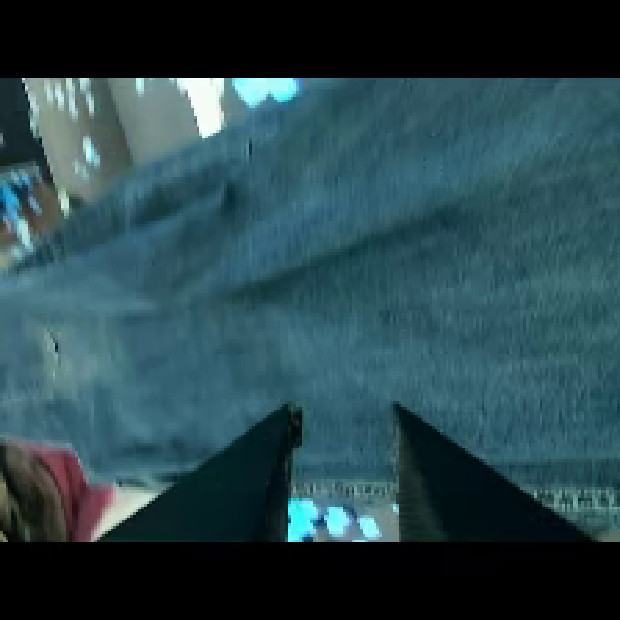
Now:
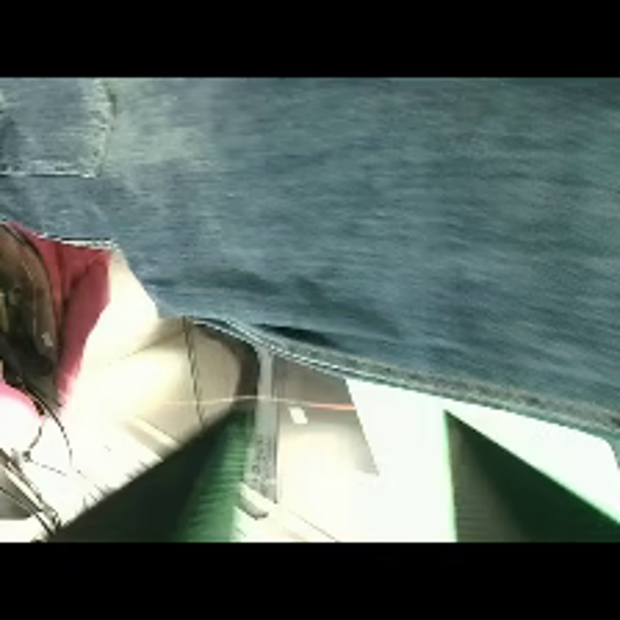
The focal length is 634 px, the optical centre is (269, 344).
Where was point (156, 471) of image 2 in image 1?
on the gripper
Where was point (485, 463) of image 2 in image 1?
on the gripper
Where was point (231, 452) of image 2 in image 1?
on the gripper
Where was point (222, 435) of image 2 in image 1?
on the gripper
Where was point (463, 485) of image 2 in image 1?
on the gripper
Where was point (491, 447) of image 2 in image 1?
on the gripper
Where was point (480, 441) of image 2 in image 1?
on the gripper
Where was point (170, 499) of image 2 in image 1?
on the gripper
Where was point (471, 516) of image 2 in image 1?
on the gripper
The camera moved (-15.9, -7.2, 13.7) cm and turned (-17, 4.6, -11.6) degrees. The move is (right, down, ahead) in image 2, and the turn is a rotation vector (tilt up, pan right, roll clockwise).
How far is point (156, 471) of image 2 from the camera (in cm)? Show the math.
Match in image 1: it moves with the camera, so can't triangulate
Depth ≈ 12.3 cm
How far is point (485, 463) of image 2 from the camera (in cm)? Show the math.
Match in image 1: it moves with the camera, so can't triangulate
Depth ≈ 12.8 cm
